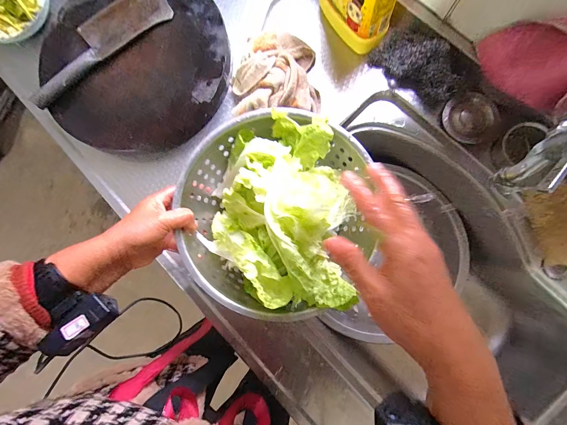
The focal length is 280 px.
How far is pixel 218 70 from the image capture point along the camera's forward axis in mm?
478

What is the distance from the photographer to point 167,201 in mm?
370

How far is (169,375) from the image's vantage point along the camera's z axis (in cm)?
42.5

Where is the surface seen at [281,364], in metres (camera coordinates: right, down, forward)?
(-0.003, 0.241, 0.446)

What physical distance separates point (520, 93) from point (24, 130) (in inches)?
73.38

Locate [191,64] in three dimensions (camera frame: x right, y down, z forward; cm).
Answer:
(-15.7, -25.3, 48.3)

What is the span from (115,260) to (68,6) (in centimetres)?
51.2

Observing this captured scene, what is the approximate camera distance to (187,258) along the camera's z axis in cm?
35.3

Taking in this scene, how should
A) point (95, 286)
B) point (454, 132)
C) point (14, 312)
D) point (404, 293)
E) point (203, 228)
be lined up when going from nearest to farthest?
point (404, 293), point (14, 312), point (95, 286), point (203, 228), point (454, 132)

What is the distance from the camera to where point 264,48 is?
0.458 m

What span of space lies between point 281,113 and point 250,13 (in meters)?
0.279

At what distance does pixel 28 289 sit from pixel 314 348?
0.369 meters

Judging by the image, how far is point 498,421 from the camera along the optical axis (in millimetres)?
180

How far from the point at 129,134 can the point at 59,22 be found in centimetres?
26.6

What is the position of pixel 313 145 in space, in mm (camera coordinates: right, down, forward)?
(39, -88, 367)

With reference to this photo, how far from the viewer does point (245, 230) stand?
0.378 m

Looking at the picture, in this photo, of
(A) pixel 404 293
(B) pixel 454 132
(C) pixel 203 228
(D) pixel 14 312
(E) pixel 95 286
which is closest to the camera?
(A) pixel 404 293

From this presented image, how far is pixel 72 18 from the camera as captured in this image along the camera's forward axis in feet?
1.682

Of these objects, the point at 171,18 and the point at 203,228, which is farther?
the point at 171,18

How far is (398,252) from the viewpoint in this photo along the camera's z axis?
0.210 m

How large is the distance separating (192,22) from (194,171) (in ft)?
0.970

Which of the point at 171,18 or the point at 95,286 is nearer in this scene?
the point at 95,286

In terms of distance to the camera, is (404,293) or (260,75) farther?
(260,75)
